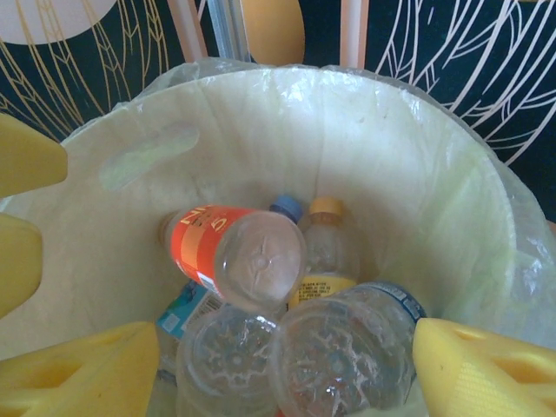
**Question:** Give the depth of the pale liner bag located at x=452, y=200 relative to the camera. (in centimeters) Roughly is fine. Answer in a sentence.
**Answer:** In camera coordinates, the pale liner bag located at x=452, y=200 has a depth of 20cm.

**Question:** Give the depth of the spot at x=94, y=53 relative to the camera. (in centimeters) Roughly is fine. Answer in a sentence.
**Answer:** In camera coordinates, the spot at x=94, y=53 has a depth of 49cm.

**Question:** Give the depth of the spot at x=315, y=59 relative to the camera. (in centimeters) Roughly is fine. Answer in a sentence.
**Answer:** In camera coordinates, the spot at x=315, y=59 has a depth of 50cm.

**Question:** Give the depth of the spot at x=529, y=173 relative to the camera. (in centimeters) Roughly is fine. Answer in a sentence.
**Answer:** In camera coordinates, the spot at x=529, y=173 has a depth of 35cm.

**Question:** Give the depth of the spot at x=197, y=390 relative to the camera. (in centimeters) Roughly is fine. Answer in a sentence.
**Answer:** In camera coordinates, the spot at x=197, y=390 has a depth of 17cm.

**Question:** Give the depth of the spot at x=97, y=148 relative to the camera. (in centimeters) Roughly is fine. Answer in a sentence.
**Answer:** In camera coordinates, the spot at x=97, y=148 has a depth of 24cm.

